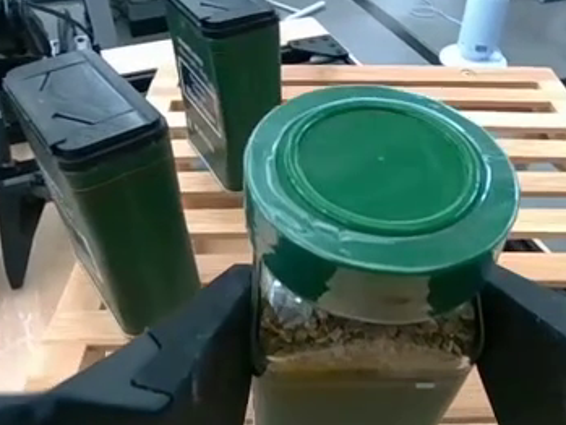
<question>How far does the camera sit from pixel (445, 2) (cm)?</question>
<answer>286.5 cm</answer>
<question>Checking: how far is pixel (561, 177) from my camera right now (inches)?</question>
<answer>9.8 in</answer>
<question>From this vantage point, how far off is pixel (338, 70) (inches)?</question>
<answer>13.2 in</answer>
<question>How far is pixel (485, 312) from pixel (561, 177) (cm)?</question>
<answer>18.8 cm</answer>
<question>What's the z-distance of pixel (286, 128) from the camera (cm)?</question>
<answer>9.0 cm</answer>
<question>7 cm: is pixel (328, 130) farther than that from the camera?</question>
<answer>Yes</answer>
